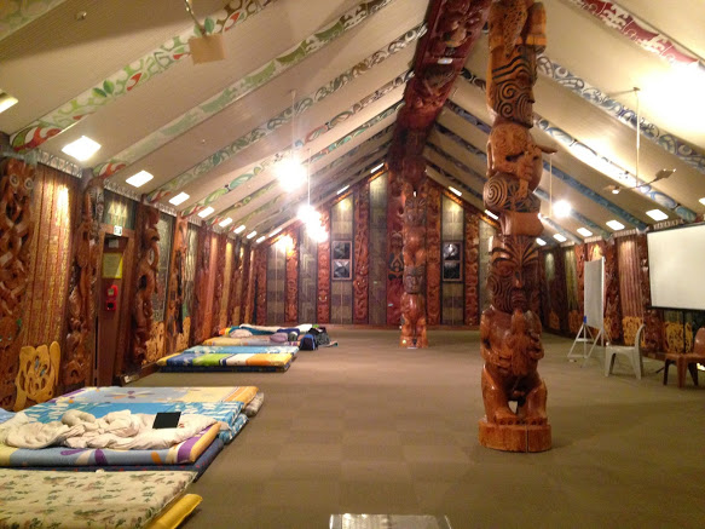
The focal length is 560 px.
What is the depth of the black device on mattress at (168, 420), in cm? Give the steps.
Endpoints: (153, 420), (179, 419)
Actual size ≈ 19.6 cm
Size in pixels = √((179 - 153)² + (420 - 419)²) = 26 px
Depth = focal length × actual size / size in pixels = 560 × 19.6 / 26 = 422.2 cm
